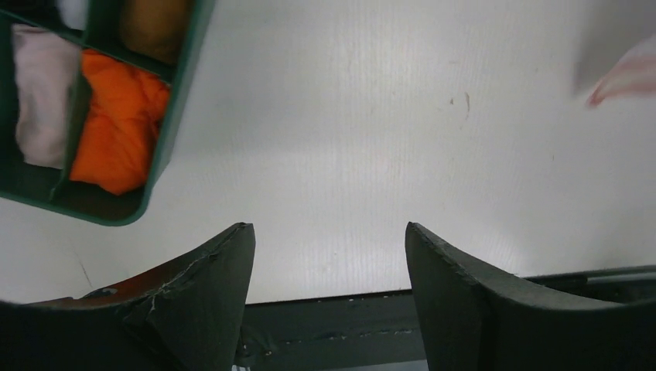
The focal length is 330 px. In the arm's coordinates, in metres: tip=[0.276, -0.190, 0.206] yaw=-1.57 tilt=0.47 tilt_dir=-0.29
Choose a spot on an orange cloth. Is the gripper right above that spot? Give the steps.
Orange cloth: pixel (131, 94)
Where the gripper would land: (305, 129)
Error right in the picture ≈ -0.119 m
Error up in the picture ≈ 0.047 m
Picture right, in the arm's axes = (cos(yaw), sin(yaw)) = (cos(-1.57), sin(-1.57)) = (0.001, -1.000)
Picture up, in the arm's axes = (-sin(yaw), cos(yaw)) = (1.000, 0.001)
Move = error right × picture right + error up × picture up = -0.119 × (0.001, -1.000) + 0.047 × (1.000, 0.001) = (0.047, 0.119) m
New position = tip + move = (0.276, -0.190) + (0.047, 0.119) = (0.323, -0.071) m
Distance to move = √(0.047² + 0.119²) = 0.128 m
Lined up (within 0.02 m)? 0.128 ≥ 0.02, so no
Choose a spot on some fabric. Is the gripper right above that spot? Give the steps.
Fabric: pixel (46, 56)
Where the gripper would land: (305, 129)
Error right in the picture ≈ -0.178 m
Error up in the picture ≈ 0.071 m
Picture right, in the arm's axes = (cos(yaw), sin(yaw)) = (cos(-1.57), sin(-1.57)) = (0.001, -1.000)
Picture up, in the arm's axes = (-sin(yaw), cos(yaw)) = (1.000, 0.001)
Move = error right × picture right + error up × picture up = -0.178 × (0.001, -1.000) + 0.071 × (1.000, 0.001) = (0.071, 0.178) m
New position = tip + move = (0.276, -0.190) + (0.071, 0.178) = (0.347, -0.012) m
Distance to move = √(0.071² + 0.178²) = 0.192 m
Lined up (within 0.02 m)? 0.192 ≥ 0.02, so no
